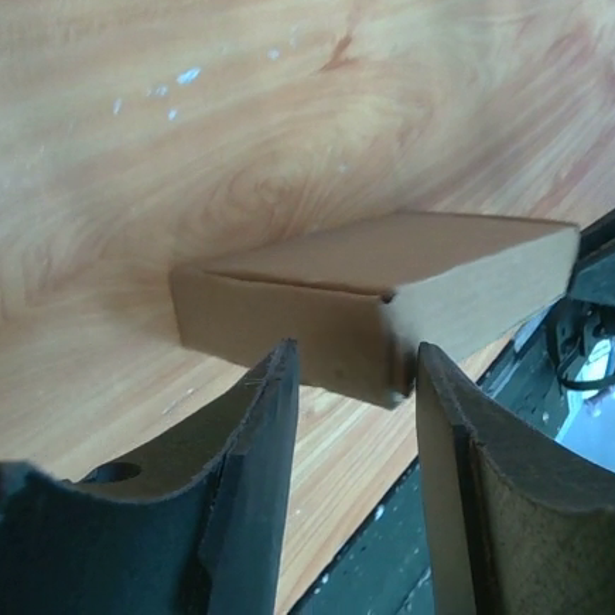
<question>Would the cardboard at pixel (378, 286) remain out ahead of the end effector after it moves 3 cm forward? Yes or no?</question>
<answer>No</answer>
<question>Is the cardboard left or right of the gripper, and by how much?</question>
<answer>Close to 0.5 cm right.</answer>
